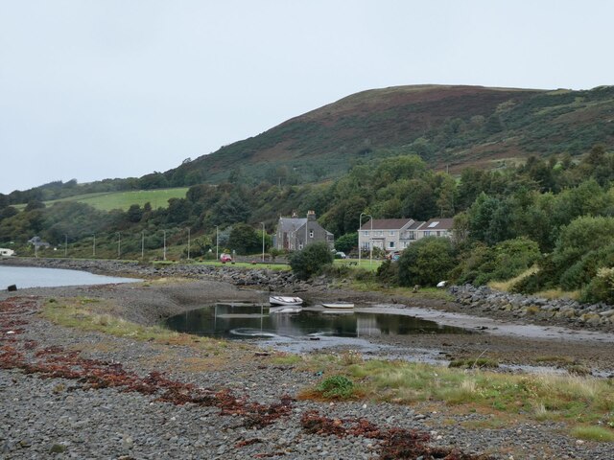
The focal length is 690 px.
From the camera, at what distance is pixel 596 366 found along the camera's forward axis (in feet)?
97.5

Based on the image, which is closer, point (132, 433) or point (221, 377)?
point (132, 433)

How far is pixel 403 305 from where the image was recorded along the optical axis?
207 ft

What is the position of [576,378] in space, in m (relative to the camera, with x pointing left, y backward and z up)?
(-8.12, -20.92, -4.47)

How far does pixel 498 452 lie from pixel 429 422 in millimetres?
2664

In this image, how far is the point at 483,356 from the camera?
31812mm

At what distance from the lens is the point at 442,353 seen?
34156mm

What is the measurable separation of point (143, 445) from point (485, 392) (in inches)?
348

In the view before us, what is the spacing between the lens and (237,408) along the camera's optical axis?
59.7 feet

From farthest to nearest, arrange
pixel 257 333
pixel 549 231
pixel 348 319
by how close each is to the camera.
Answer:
pixel 549 231
pixel 348 319
pixel 257 333

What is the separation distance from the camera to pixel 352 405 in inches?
714

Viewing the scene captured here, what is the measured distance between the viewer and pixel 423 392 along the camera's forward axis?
61.7ft

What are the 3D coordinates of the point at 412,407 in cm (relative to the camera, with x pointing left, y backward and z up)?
(-265, -1748, -449)

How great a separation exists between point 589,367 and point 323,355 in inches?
439

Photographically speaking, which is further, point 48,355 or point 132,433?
point 48,355

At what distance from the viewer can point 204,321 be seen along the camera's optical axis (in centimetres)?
5178

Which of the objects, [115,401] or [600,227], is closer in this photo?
[115,401]

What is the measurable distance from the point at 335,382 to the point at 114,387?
714 cm

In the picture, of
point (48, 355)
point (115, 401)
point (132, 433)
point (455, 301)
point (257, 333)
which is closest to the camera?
point (132, 433)

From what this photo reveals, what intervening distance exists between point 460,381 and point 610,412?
485 cm

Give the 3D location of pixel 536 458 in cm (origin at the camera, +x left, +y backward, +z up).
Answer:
(-438, -1321, -436)

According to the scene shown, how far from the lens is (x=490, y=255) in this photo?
233ft

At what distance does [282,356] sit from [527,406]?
11.4 m
